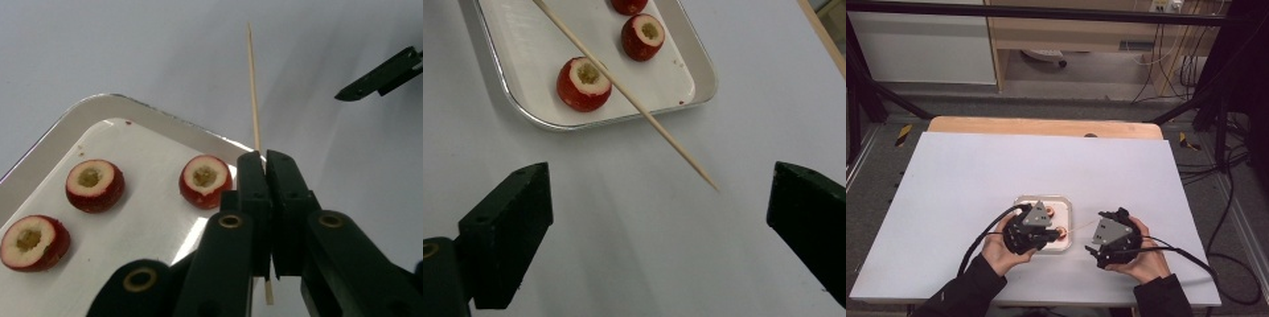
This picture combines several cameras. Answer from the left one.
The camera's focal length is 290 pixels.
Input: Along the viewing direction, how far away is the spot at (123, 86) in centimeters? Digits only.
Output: 22.9
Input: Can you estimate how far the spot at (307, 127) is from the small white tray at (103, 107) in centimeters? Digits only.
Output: 14.3
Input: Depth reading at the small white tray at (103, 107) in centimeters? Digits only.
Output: 20.5
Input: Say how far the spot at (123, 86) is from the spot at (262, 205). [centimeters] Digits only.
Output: 18.5
